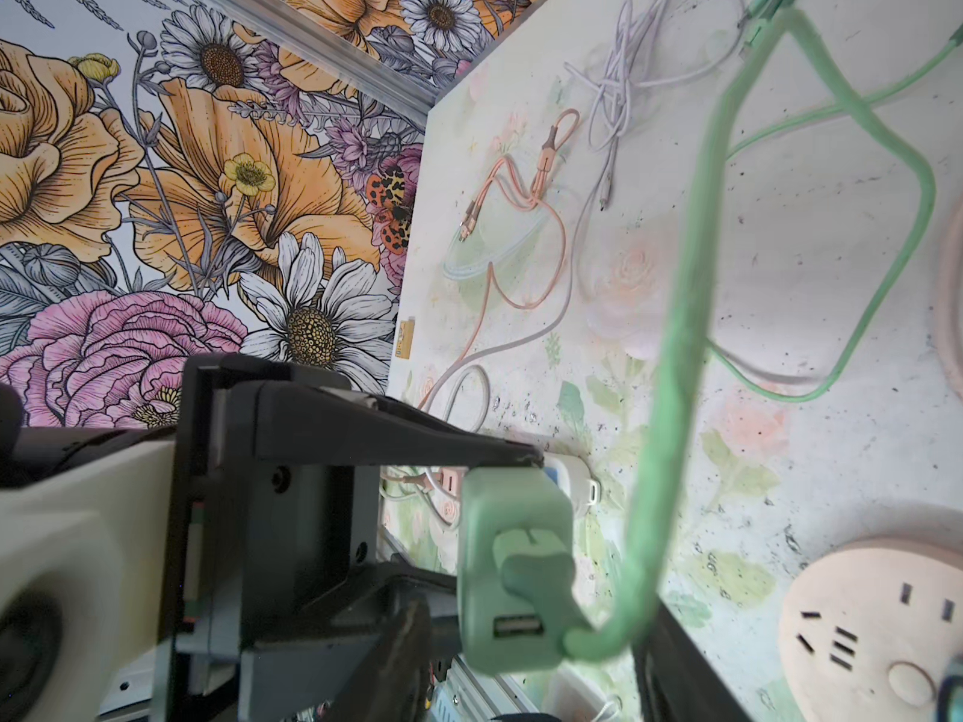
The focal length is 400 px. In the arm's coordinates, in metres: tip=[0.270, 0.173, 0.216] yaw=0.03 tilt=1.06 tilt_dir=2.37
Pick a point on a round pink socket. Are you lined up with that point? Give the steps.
Round pink socket: at (903, 624)
Going straight down, the gripper lands at: (526, 613)
Offset right in the image ≈ 0.035 m
Offset up in the image ≈ -0.029 m
Image right, in the arm's axes = (cos(yaw), sin(yaw)) = (cos(0.03), sin(0.03)) = (1.000, 0.030)
Image up, in the arm's axes = (-sin(yaw), cos(yaw)) = (-0.030, 1.000)
Move = offset right × image right + offset up × image up = 0.035 × (1.000, 0.030) + (-0.029) × (-0.030, 1.000) = (0.036, -0.028) m
Target = tip + move = (0.270, 0.173) + (0.036, -0.028) = (0.306, 0.145) m
Distance to move = √(0.036² + (-0.028)²) = 0.046 m
Lined up (within 0.02 m)? 0.046 ≥ 0.02, so no
